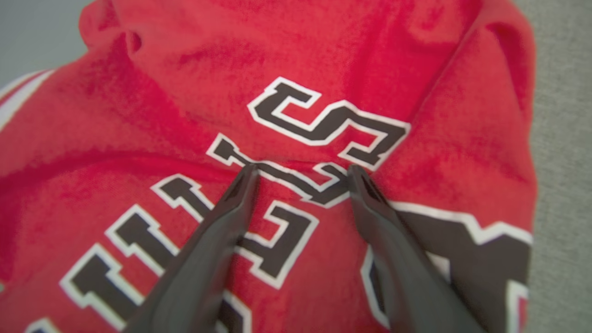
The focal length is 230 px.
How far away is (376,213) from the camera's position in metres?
0.075

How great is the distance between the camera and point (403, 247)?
0.212 feet

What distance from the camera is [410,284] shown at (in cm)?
5.7

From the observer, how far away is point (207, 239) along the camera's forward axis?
0.217ft

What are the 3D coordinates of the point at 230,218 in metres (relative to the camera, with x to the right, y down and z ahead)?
(-0.022, 0.019, 0.074)

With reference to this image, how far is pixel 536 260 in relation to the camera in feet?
0.262

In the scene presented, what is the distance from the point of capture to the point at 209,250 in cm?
6.5

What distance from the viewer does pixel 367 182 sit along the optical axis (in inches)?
3.48

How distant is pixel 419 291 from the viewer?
2.17 inches

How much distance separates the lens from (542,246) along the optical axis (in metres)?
0.080
